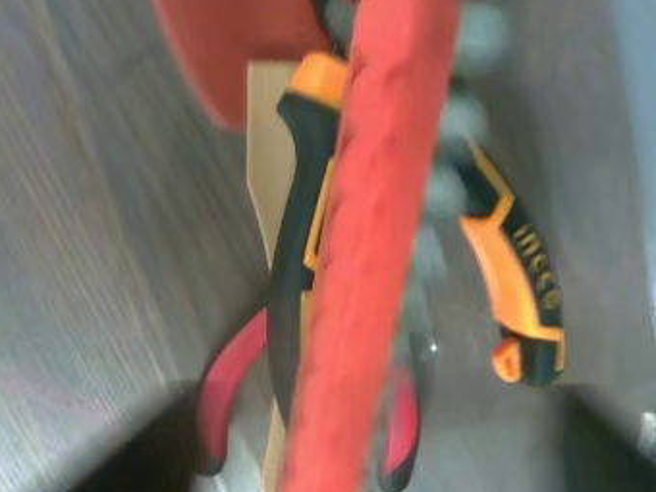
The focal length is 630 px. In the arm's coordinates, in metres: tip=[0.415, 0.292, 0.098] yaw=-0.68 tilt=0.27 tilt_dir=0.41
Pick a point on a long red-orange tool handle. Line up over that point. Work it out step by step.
Long red-orange tool handle: pixel (369, 226)
Where the gripper would land: (346, 299)
Gap right in the picture ≈ 0.005 m
Gap up in the picture ≈ 0.017 m
Picture right, in the arm's axes = (cos(yaw), sin(yaw)) = (cos(-0.68), sin(-0.68)) = (0.778, -0.629)
Picture up, in the arm's axes = (-sin(yaw), cos(yaw)) = (0.629, 0.778)
Move = gap right × picture right + gap up × picture up = 0.005 × (0.778, -0.629) + 0.017 × (0.629, 0.778) = (0.015, 0.010) m
New position = tip + move = (0.415, 0.292) + (0.015, 0.010) = (0.430, 0.302) m
Length of the move = √(0.015² + 0.010²) = 0.018 m
Lined up already (within 0.02 m)? 0.018 < 0.02, so yes
